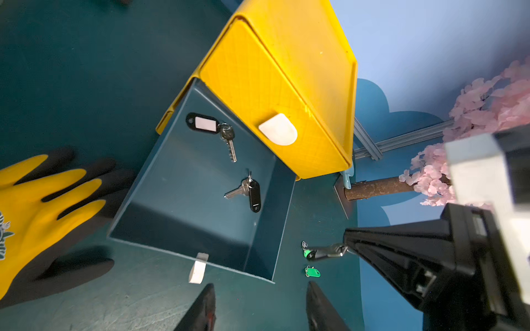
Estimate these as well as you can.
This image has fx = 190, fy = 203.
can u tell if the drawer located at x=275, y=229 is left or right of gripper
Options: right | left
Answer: right
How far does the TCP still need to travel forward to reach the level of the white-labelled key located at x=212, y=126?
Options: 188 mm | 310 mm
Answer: 188 mm
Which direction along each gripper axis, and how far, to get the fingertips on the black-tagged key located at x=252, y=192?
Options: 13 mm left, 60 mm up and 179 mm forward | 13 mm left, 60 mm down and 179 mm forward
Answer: 13 mm left, 60 mm down and 179 mm forward
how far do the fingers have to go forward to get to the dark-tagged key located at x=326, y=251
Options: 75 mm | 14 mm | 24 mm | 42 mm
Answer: 75 mm
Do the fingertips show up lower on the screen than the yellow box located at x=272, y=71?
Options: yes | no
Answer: yes
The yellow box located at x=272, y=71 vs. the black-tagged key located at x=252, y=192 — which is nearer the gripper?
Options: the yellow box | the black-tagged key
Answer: the yellow box
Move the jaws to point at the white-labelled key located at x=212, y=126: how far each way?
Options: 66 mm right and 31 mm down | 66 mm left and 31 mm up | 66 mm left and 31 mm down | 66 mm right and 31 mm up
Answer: 66 mm left and 31 mm up
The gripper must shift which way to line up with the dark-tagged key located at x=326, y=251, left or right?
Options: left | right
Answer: right
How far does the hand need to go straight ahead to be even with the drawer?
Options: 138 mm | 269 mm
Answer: 138 mm
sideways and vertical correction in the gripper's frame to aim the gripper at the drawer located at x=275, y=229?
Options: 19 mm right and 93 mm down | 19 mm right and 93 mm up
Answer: 19 mm right and 93 mm down
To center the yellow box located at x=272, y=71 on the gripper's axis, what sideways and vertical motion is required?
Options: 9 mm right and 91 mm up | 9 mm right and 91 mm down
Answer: 9 mm right and 91 mm up
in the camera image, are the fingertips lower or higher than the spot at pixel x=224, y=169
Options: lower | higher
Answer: lower
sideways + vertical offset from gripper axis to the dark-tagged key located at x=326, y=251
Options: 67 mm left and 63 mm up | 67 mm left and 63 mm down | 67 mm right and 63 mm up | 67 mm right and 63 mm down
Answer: 67 mm right and 63 mm down
